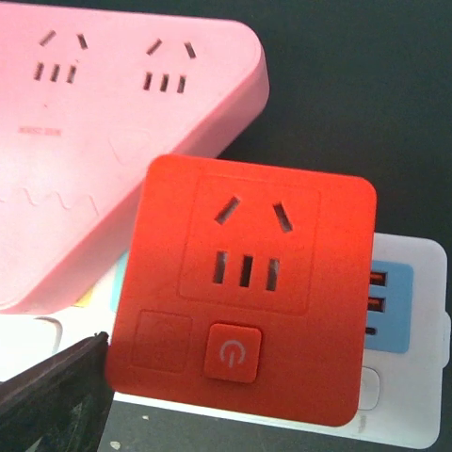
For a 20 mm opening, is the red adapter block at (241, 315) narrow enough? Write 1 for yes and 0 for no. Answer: 0
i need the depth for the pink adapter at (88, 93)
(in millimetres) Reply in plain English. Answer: Around 129 mm.
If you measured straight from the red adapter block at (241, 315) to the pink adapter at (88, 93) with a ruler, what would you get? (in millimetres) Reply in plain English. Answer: About 100 mm apart.
